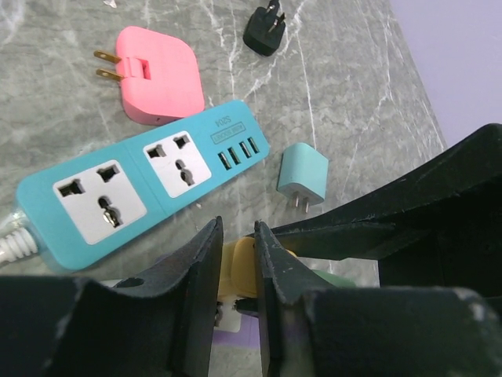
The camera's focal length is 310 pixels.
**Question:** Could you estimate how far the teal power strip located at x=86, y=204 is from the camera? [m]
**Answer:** I'd say 0.147 m.

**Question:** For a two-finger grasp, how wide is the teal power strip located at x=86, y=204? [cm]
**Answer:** About 4.8 cm across.

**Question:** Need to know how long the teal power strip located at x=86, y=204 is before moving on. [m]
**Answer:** Looks like 0.157 m.

